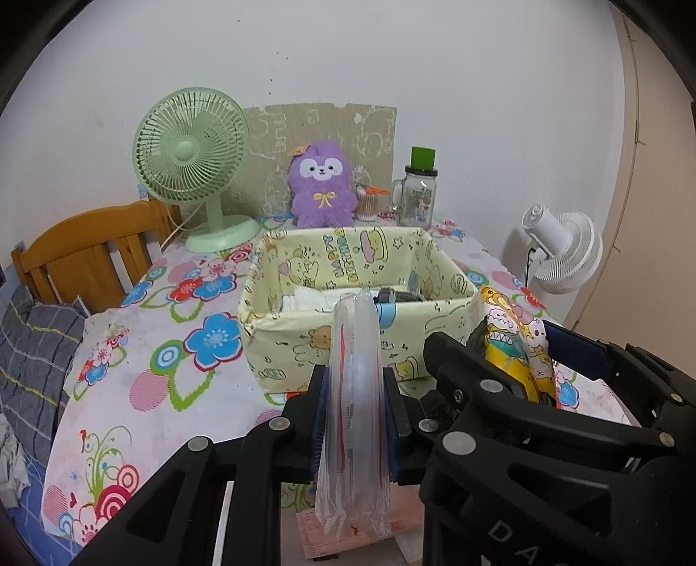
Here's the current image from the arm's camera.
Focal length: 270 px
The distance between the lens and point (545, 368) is 3.9 inches.
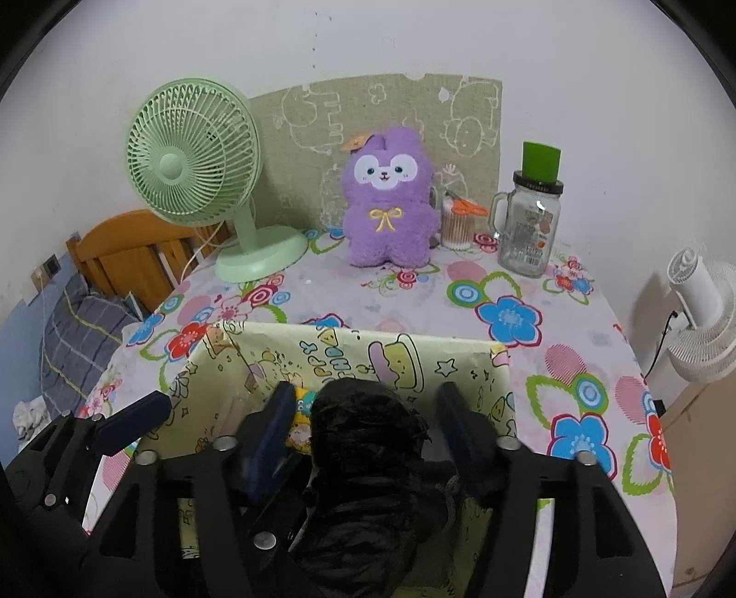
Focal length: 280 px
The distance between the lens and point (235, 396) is 7.7 inches.
